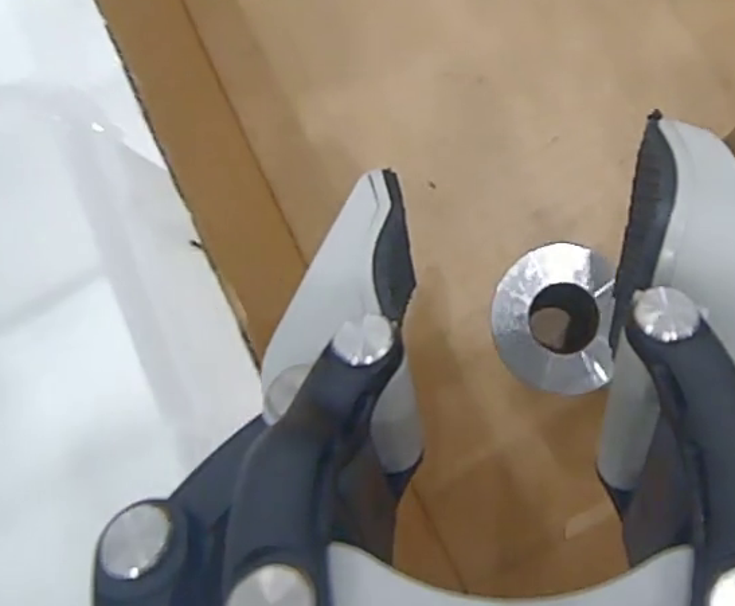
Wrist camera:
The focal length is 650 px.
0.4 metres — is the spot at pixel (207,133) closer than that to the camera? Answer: Yes
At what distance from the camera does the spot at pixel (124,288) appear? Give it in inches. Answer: 9.9 inches
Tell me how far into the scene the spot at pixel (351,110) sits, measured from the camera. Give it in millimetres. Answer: 229 millimetres
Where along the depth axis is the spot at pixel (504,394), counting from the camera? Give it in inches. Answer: 8.4 inches
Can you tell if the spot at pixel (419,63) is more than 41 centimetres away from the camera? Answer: No
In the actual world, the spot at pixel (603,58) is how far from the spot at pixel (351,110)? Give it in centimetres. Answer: 9.2 centimetres
